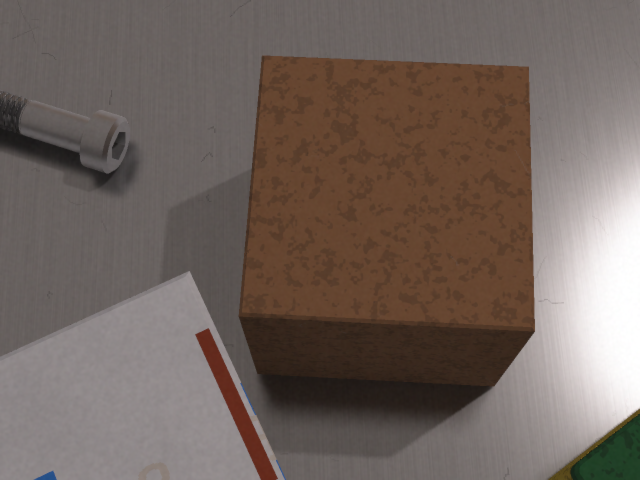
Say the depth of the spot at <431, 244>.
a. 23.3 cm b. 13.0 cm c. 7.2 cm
a
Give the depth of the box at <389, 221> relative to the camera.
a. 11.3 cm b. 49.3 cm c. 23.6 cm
c
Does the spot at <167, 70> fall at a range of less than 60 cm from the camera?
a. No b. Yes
b
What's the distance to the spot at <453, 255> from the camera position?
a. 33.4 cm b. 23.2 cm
b
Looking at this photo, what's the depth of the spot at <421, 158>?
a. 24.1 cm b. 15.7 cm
a
